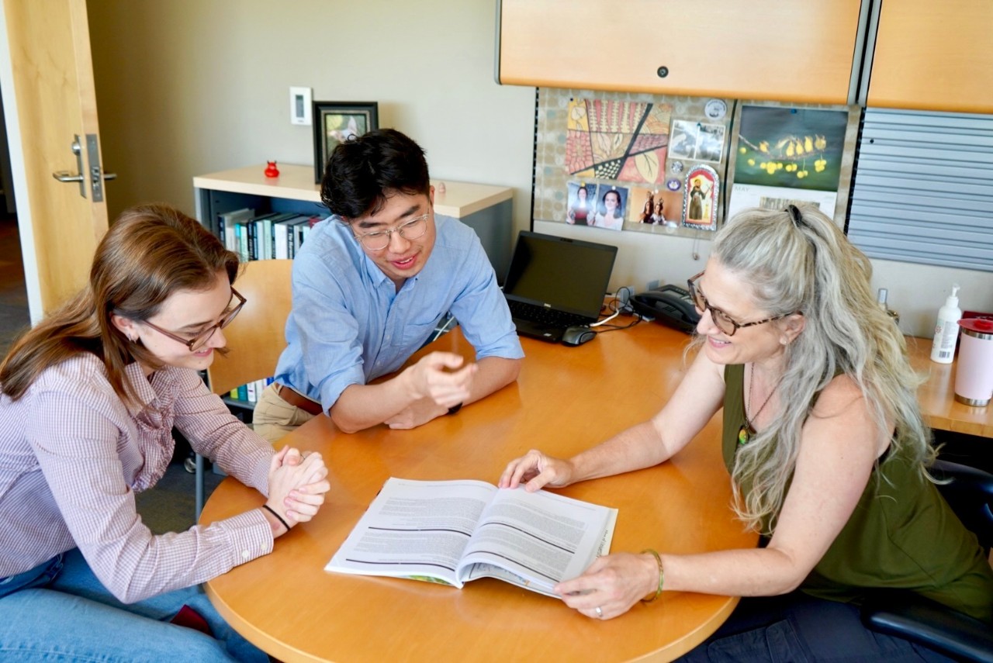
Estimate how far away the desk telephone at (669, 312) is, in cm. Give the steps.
Edge pixels: (633, 295), (697, 322)
Real size across the line of sight ≈ 19.3 cm
Size in pixels = sqrt((697 - 633)^2 + (322 - 295)^2) = 69 px
Focal length ≈ 850 px
Depth = focal length * real size / size in pixels = 850 * 19.3 / 69 = 237.8 cm
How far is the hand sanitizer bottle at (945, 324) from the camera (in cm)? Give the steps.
Edge pixels: (955, 284), (940, 363)
Real size across the line of sight ≈ 19.8 cm
Size in pixels = sqrt((955 - 940)^2 + (363 - 284)^2) = 80 px
Depth = focal length * real size / size in pixels = 850 * 19.8 / 80 = 210.4 cm
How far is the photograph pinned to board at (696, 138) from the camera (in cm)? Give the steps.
Edge pixels: (669, 138), (724, 144)
Real size across the line of sight ≈ 15.9 cm
Size in pixels = sqrt((724 - 669)^2 + (144 - 138)^2) = 55 px
Depth = focal length * real size / size in pixels = 850 * 15.9 / 55 = 245.7 cm
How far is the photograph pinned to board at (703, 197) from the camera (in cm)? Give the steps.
Edge pixels: (704, 164), (699, 228)
Real size across the line of sight ≈ 18.9 cm
Size in pixels = sqrt((704 - 699)^2 + (228 - 164)^2) = 64 px
Depth = focal length * real size / size in pixels = 850 * 18.9 / 64 = 251.0 cm
